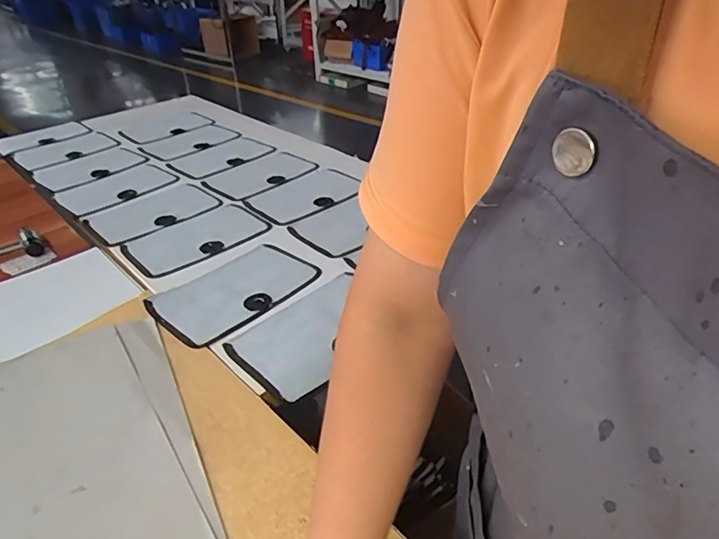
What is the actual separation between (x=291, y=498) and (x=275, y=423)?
0.080 metres

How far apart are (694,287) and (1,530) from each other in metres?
0.540

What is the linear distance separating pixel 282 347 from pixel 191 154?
2.207 feet

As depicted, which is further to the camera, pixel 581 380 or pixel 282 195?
pixel 282 195

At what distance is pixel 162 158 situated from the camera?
3.621 ft

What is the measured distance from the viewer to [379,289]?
30.7 cm

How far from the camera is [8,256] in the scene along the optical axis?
78.8 cm

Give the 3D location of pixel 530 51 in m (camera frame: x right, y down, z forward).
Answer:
(0.060, -0.077, 0.176)

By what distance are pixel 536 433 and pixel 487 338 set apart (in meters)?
0.037

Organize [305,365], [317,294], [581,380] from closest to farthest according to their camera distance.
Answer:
[581,380], [305,365], [317,294]

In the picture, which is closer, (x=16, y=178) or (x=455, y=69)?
(x=455, y=69)

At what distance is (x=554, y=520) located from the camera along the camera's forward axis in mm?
167

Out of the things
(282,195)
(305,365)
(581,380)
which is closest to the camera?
(581,380)

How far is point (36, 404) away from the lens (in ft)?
1.761

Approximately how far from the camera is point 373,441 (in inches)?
12.43

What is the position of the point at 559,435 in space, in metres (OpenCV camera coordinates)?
(0.064, 0.053, 0.160)

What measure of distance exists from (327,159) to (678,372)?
96.5cm

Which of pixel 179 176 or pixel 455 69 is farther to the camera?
pixel 179 176

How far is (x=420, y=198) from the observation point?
246mm

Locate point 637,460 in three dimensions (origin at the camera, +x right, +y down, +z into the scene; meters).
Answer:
(0.077, 0.053, 0.139)

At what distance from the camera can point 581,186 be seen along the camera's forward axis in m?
0.157

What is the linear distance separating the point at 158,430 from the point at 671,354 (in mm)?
509

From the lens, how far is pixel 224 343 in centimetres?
61.8
